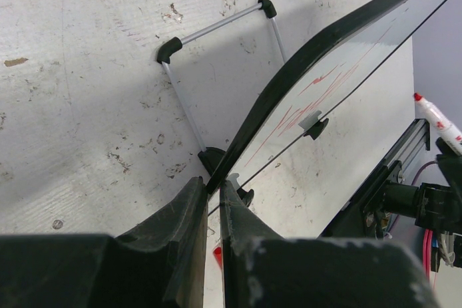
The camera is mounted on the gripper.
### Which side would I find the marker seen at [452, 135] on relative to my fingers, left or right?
Right.

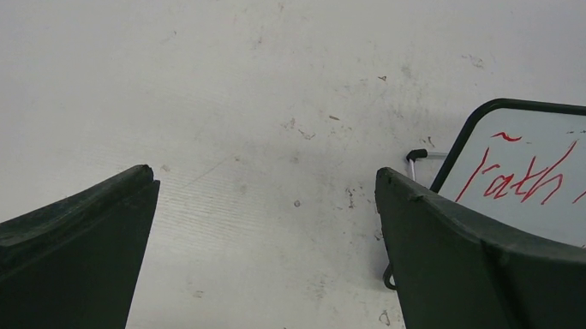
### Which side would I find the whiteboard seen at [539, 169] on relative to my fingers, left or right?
Right.

